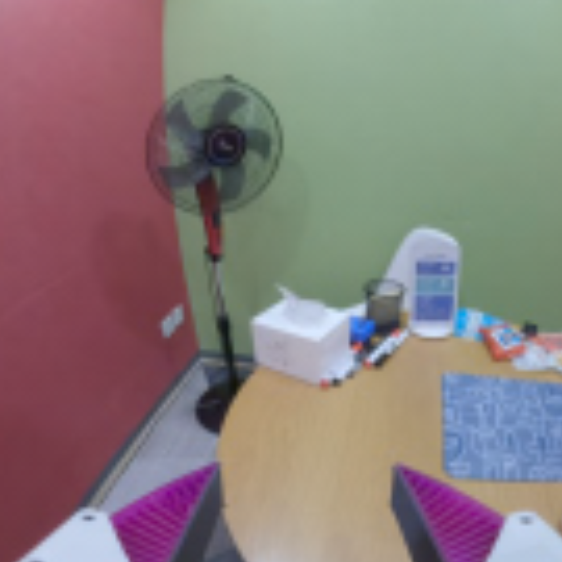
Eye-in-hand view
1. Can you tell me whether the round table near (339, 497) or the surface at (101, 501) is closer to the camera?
The round table near (339, 497).
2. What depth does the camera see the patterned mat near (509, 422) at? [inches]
Approx. 18.4 in.
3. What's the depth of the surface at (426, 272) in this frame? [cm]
Approx. 70.5 cm.
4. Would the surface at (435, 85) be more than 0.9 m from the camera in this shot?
Yes.
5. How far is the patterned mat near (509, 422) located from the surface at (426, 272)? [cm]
Approx. 34.5 cm.
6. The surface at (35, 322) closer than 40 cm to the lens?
No.
